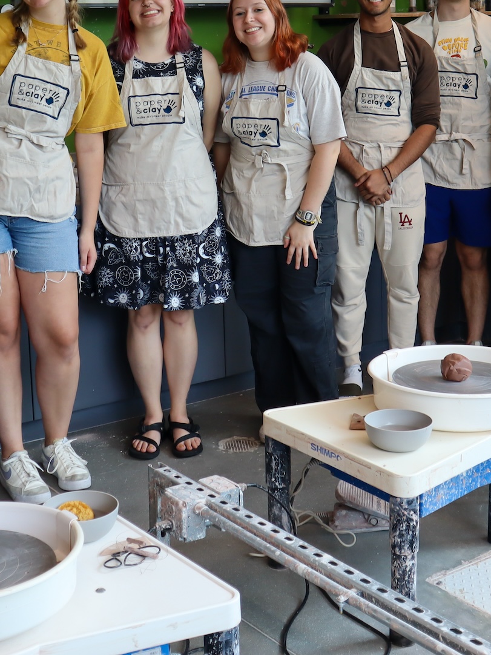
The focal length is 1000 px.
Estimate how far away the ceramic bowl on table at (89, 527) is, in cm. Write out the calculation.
Endpoints: (54, 495), (101, 538)
Actual size ≈ 11.0 cm
Size in pixels = √((101 − 54)² + (538 − 495)²) = 64 px
Depth = focal length × actual size / size in pixels = 1000 × 11.0 / 64 = 171.9 cm
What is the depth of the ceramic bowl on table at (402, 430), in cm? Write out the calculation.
Endpoints: (365, 429), (431, 429)
Actual size ≈ 13.6 cm
Size in pixels = 431 − 365 = 66 px
Depth = focal length × actual size / size in pixels = 1000 × 13.6 / 66 = 206.1 cm
